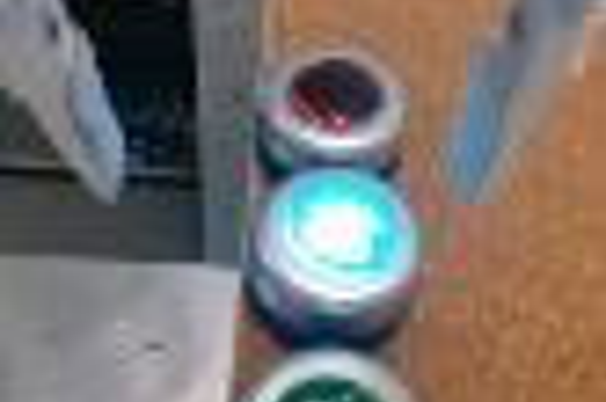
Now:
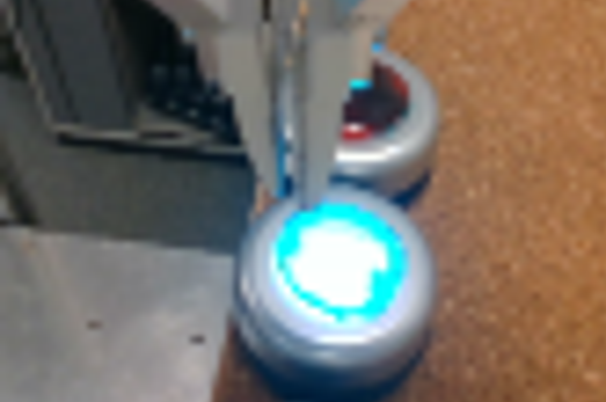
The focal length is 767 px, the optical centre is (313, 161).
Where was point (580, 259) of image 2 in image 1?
[530, 221]
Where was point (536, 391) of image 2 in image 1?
[506, 329]
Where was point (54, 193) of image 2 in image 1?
out of view
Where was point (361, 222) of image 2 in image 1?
[356, 194]
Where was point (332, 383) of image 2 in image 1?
[343, 330]
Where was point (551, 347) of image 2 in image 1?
[513, 293]
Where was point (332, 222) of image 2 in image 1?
[332, 195]
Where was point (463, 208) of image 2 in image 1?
[430, 185]
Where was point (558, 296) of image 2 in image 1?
[515, 252]
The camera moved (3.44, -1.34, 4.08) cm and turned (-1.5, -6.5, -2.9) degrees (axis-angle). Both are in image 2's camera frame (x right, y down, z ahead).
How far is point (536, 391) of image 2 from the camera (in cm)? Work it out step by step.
Match in image 1: (506, 329)
Lens distortion: small
Without the rotation = (506, 329) rotated by (1.5, 6.5, 2.9) degrees = (592, 326)
Parallax in y = 326 − 391 = -65 px
Pixels from centre = 326 − 161 = 165 px
Depth = (focal length × move down − pixels from centre × move ahead) ÷ parallax = (767 × (-1.34) − 165 × 4.08) ÷ (-65) = (-1027.78 − 673.2) ÷ (-65) = -1700.98 ÷ (-65) = 26.2 cm
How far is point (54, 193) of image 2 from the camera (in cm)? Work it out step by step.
Match in image 1: out of view, so can't triangulate
Depth by eye ≈ 193.5 cm
